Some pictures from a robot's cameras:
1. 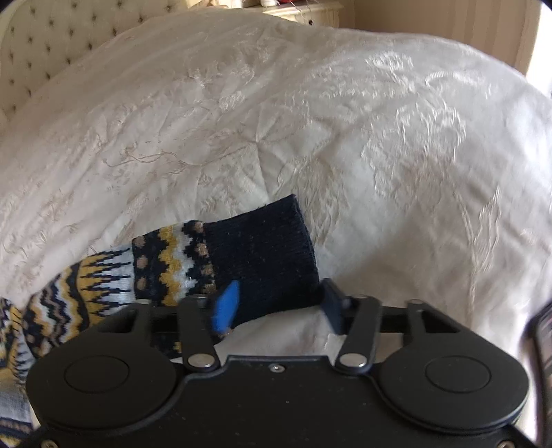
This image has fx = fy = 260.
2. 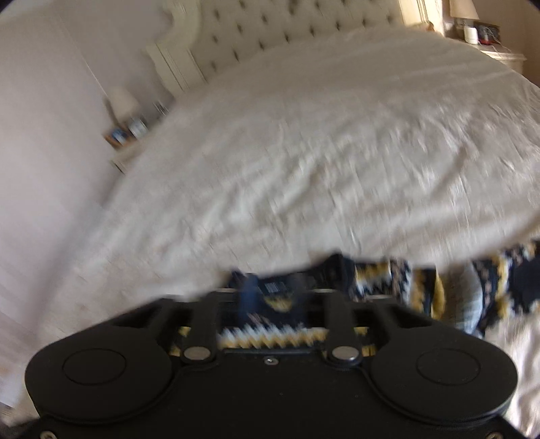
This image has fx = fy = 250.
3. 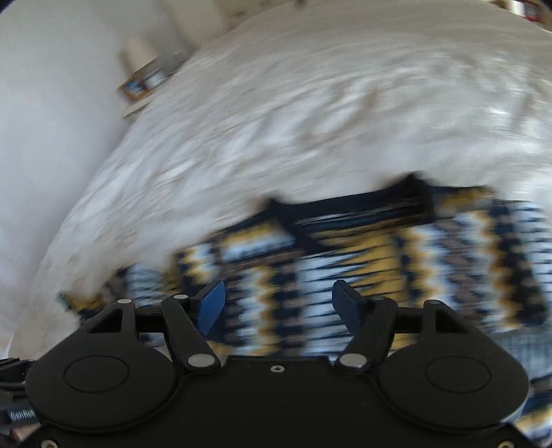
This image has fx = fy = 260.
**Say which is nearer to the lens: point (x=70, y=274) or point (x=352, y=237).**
point (x=352, y=237)

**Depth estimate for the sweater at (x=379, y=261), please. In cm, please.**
about 21.6 centimetres

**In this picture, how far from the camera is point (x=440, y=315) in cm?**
about 7.5 centimetres

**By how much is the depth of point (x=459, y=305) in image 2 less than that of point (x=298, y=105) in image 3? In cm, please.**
19.8 centimetres

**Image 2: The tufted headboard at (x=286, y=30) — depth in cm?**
about 110.2 centimetres

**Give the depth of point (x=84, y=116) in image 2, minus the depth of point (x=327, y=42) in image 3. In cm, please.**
67.5 centimetres

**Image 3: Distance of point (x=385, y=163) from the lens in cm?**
about 28.2 centimetres

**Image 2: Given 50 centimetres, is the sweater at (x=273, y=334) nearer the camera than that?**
yes

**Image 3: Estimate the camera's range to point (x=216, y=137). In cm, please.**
about 45.8 centimetres

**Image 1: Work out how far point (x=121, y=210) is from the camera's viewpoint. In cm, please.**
about 25.7 centimetres

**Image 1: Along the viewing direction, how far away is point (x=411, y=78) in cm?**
about 15.4 centimetres

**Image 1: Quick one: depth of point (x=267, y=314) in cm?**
about 13.7 centimetres

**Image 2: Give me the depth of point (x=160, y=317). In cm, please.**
about 7.4 centimetres

